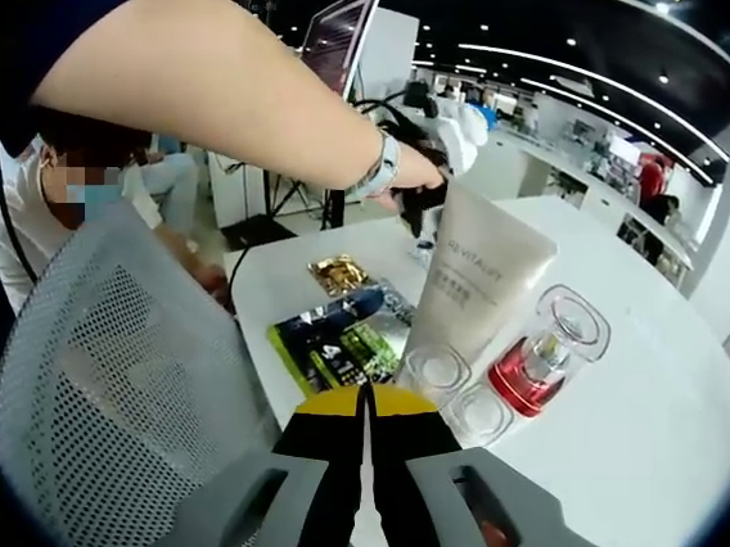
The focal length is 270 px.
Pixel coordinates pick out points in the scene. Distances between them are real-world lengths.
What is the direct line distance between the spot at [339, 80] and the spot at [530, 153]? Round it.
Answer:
246 centimeters
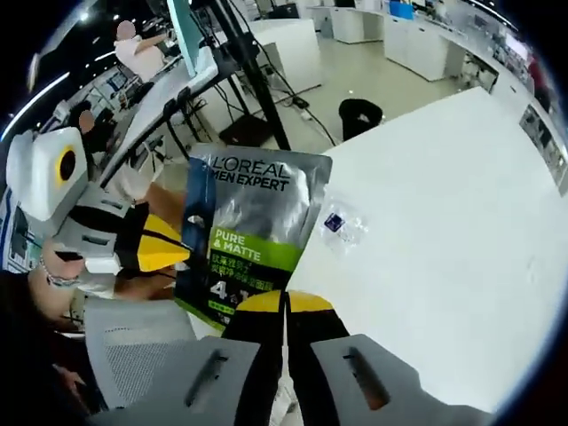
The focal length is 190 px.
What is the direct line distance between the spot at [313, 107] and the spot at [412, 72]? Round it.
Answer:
164 centimeters
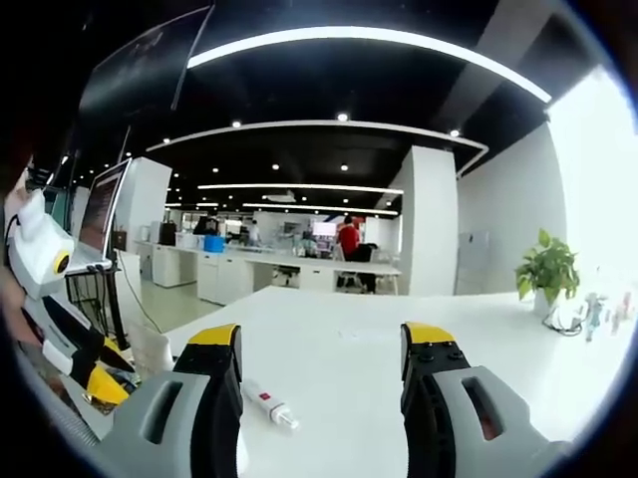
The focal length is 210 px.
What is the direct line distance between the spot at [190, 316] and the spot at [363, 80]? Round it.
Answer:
338 centimeters
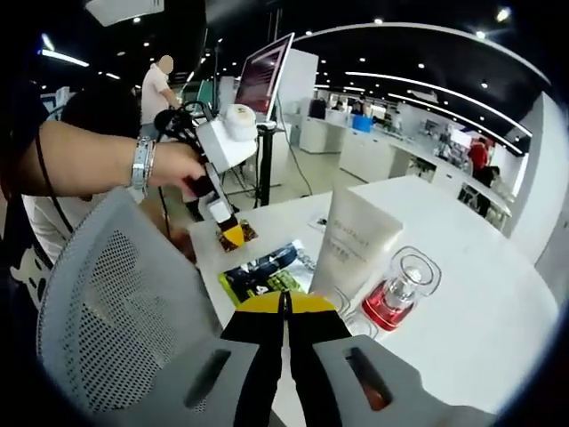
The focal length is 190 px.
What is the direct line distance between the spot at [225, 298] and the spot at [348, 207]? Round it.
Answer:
21 centimeters
